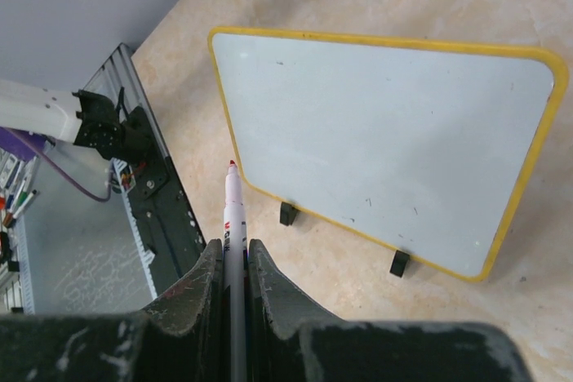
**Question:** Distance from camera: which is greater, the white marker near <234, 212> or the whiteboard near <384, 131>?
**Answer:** the whiteboard

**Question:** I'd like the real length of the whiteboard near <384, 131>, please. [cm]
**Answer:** approximately 30 cm

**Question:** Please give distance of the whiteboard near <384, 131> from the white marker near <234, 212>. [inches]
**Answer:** approximately 7 in

